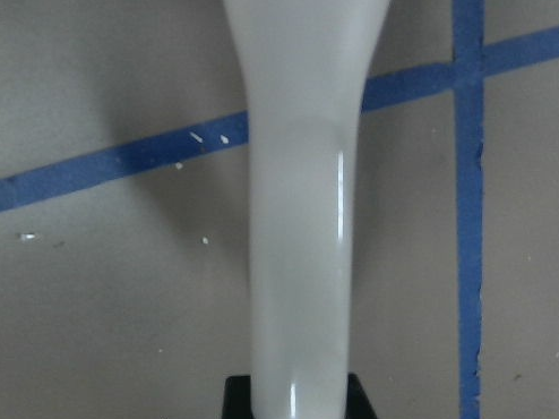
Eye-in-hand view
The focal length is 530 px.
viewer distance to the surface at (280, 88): 11 cm
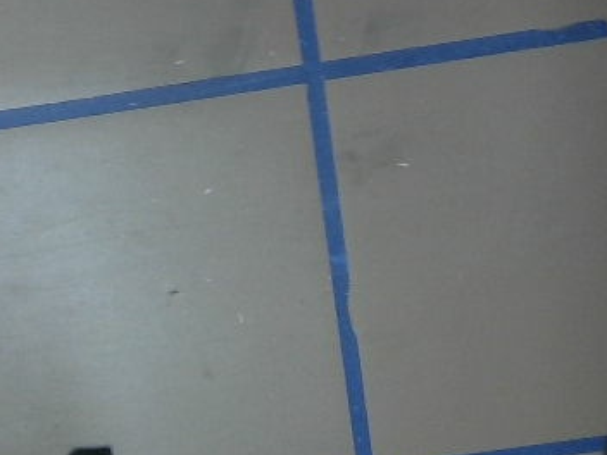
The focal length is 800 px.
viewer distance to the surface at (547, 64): 41 cm
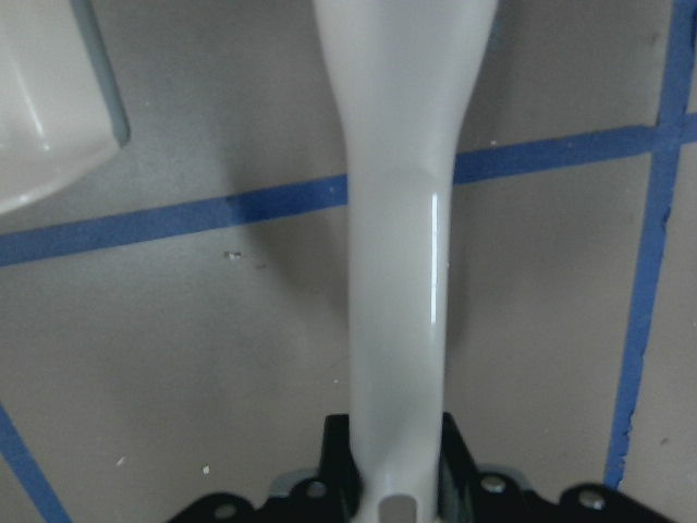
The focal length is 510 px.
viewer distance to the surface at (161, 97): 14 cm
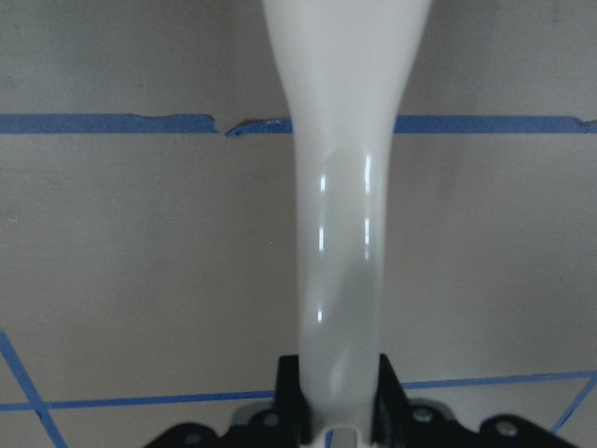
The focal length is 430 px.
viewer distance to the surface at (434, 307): 31 cm
